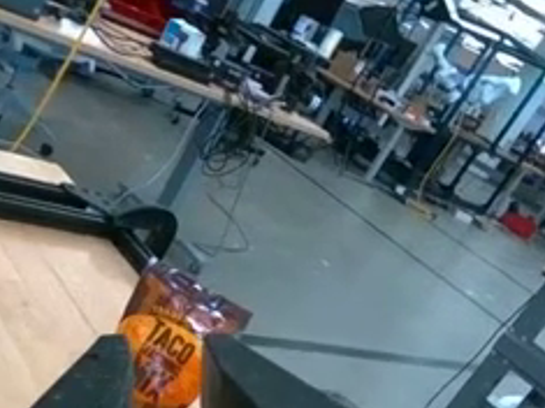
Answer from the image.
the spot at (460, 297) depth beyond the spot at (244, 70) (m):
1.60
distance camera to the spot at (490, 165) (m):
5.61
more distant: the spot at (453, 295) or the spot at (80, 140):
spot at (453, 295)
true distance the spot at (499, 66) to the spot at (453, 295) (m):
1.66
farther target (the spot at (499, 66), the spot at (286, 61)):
spot at (499, 66)
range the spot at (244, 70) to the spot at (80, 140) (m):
1.02
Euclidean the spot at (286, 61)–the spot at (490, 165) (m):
2.06
